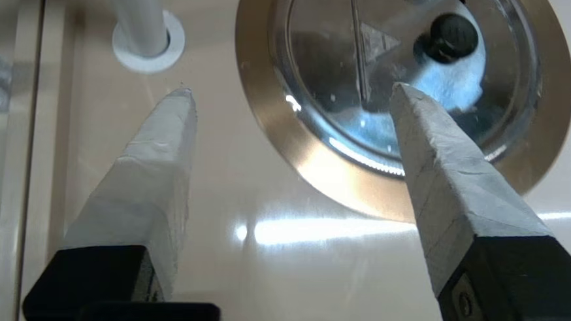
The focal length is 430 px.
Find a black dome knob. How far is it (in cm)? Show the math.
Position in the image: (452, 40)
Edge pixels: (436, 60), (466, 19)
Span in the image = √((466 − 436)² + (60 − 19)²) = 51 px
True span ≈ 4.4 cm
Distance from the camera = focal length × true span / span in the image = 430 × 4.4 / 51 = 37.1 cm
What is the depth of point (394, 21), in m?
0.38
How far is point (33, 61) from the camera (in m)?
0.32
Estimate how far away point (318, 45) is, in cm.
36.2
